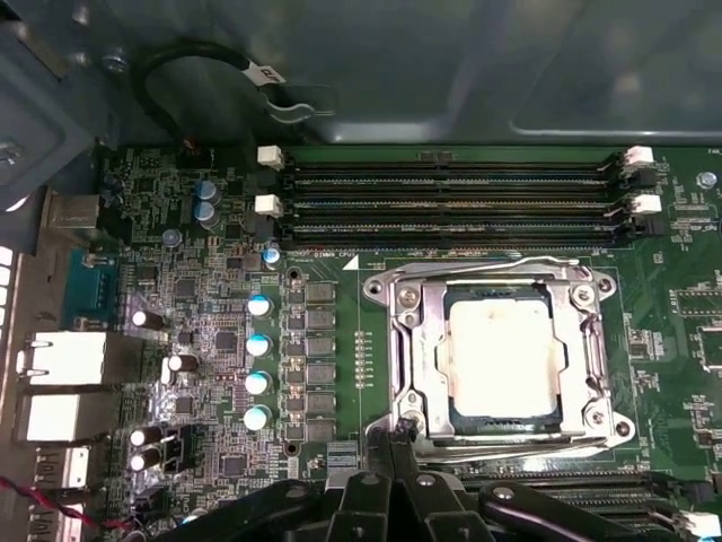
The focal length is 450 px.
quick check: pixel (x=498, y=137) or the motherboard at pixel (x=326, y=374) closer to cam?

motherboard at pixel (x=326, y=374)

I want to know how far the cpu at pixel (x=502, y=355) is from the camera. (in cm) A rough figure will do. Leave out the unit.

17

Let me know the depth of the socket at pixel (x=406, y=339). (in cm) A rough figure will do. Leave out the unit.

17

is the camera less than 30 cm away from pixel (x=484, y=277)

yes

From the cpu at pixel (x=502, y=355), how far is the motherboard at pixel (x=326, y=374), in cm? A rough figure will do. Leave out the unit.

7

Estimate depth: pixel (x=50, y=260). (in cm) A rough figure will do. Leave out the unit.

16

